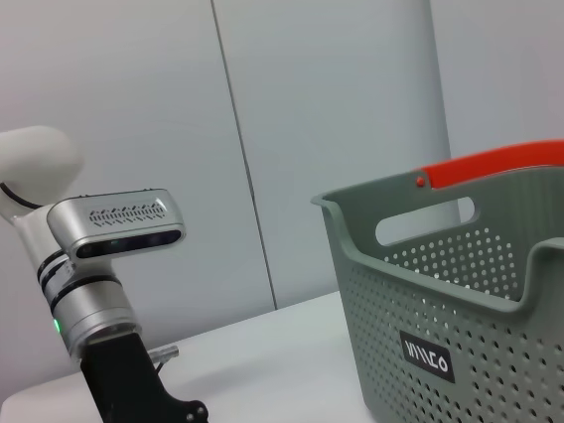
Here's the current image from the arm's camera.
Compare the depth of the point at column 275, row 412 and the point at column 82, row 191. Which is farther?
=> the point at column 82, row 191
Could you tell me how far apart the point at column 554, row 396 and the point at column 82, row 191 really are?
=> roughly 65.9 centimetres
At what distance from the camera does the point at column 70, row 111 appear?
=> roughly 78.1 centimetres
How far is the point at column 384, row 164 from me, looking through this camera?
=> roughly 92.8 centimetres
